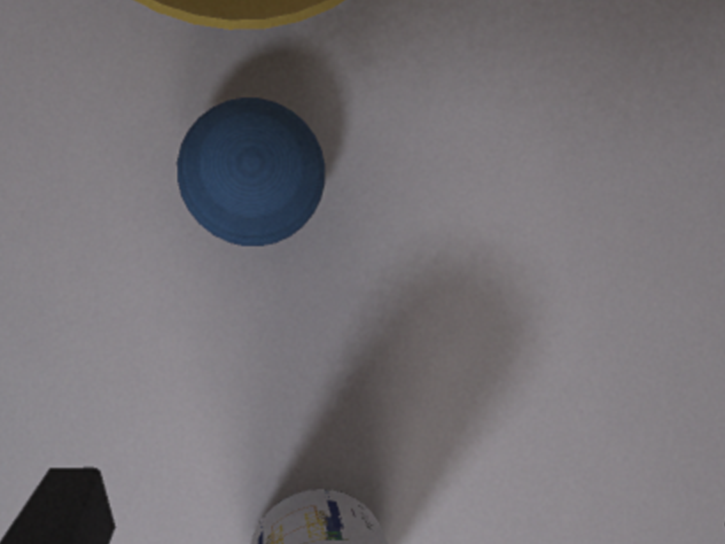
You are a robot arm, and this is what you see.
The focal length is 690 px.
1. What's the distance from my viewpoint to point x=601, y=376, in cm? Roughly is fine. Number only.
28
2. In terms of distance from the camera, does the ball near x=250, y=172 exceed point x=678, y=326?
no
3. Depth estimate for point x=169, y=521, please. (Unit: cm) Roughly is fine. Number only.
26
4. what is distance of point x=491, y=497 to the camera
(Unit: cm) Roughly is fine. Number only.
28
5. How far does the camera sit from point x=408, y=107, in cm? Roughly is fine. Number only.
27
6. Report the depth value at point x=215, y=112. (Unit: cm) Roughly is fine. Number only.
22
